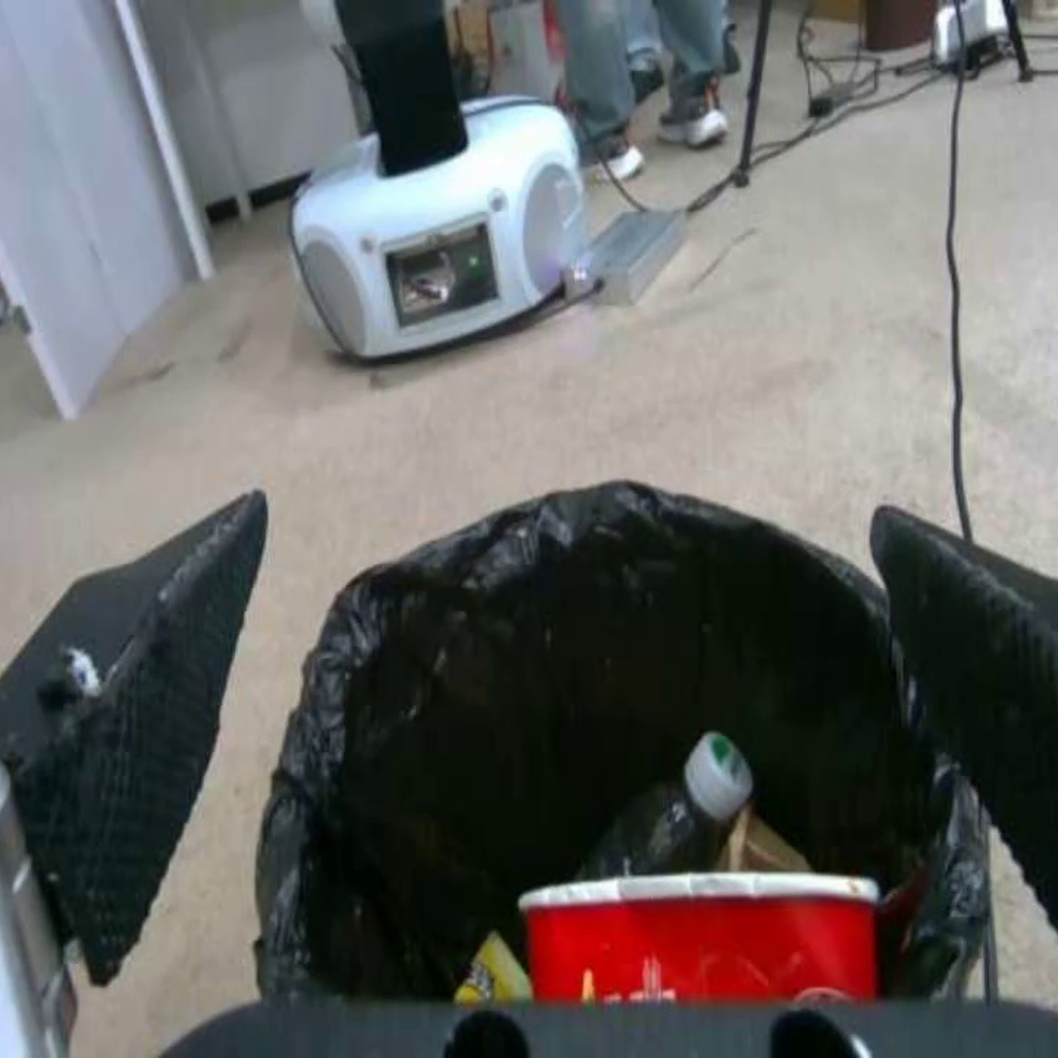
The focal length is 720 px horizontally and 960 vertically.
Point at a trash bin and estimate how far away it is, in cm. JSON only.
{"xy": [528, 670], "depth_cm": 38.7}
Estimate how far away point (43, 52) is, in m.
1.53
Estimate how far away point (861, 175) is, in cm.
133.8
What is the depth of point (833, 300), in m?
1.05
